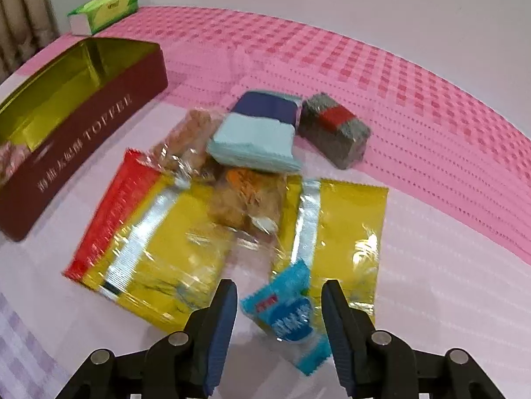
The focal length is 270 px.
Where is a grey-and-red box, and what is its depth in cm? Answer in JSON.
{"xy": [334, 128], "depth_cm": 19.4}
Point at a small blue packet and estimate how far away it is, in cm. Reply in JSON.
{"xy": [288, 315], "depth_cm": 12.9}
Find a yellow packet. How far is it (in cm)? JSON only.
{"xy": [341, 227], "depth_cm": 16.4}
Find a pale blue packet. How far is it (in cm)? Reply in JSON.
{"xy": [253, 139], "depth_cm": 16.5}
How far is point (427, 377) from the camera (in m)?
0.060
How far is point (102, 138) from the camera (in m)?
0.205
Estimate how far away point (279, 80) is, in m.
0.272
